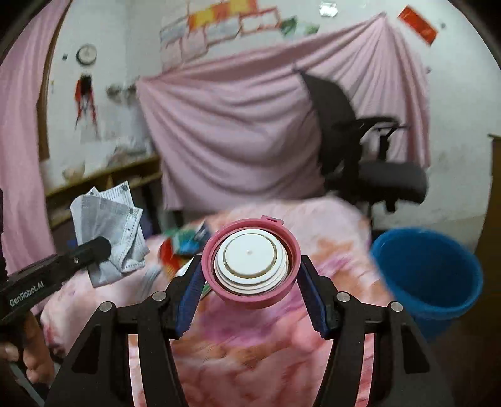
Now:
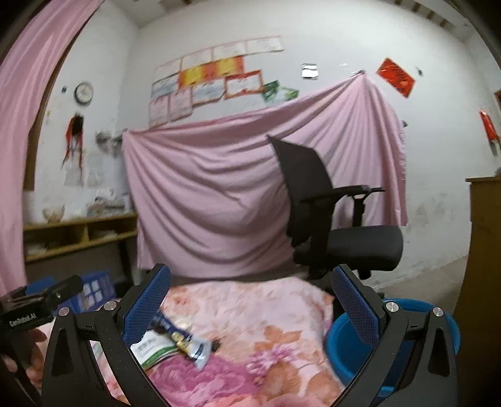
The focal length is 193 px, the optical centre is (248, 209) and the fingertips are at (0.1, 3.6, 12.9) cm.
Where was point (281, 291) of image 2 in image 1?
[324, 208]
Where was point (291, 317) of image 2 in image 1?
[342, 230]
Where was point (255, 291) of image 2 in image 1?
[299, 209]
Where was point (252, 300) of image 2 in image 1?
[298, 217]
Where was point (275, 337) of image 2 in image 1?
[330, 248]
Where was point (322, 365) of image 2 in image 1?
[378, 274]
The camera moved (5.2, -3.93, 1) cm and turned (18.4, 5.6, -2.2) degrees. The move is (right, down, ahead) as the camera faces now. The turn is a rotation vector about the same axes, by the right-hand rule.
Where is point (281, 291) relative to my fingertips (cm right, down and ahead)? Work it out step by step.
Same point in image 1: (324, 208)
Lens distortion: too large to triangulate
Estimated depth: about 34.6 cm
Right of the camera: about 6.3 cm
Down from the camera: about 15.9 cm
Offset = (right, down, depth) - fingertips = (6.3, 15.9, 34.6) - (0.1, 3.6, 12.9) = (6.2, 12.3, 21.7) cm
Would the fingertips close on that exact spot? no
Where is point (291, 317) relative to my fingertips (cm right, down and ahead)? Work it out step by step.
Same point in image 1: (342, 230)
Lens distortion: large, but it has little effect on this depth
Corrected for the turn = (342, 230) rotated by (-18.4, -5.6, 2.2) degrees = (325, 299)
Shift in x = 325 - 291 = 34 px
Pixels from centre = 325 - 248 = 77 px
Depth = (focal length * move right - pixels from centre * move ahead) / shift = (193 * 5.2 - 77 * 1) / 34 = (1003.6 - 77) / 34 = 926.6 / 34 = 27.3 cm
Right of the camera: about 7.0 cm
Down from the camera: about 17.7 cm
Offset = (right, down, depth) - fingertips = (7.0, 17.7, 27.3) - (0.1, 3.6, 12.9) = (6.9, 14.1, 14.4) cm
Would the fingertips close on that exact spot? no
